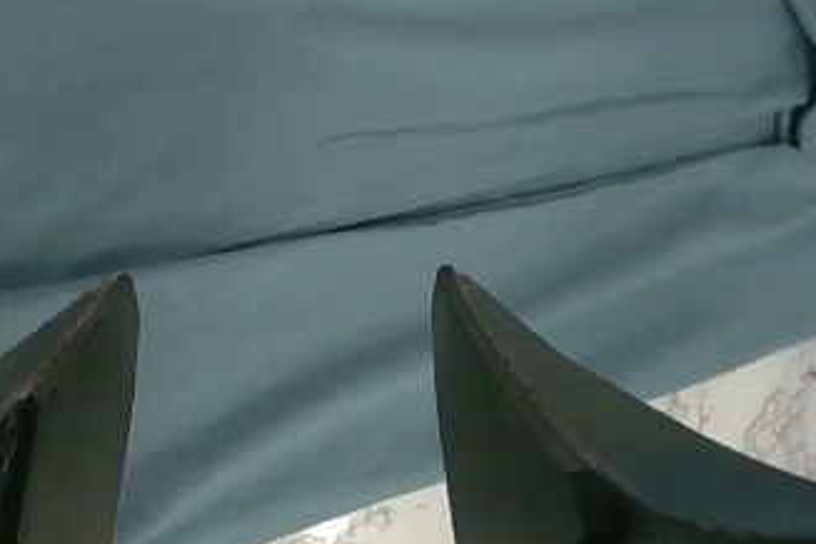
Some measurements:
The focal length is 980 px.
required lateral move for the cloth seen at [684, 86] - Right
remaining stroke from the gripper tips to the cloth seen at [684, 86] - 223 millimeters
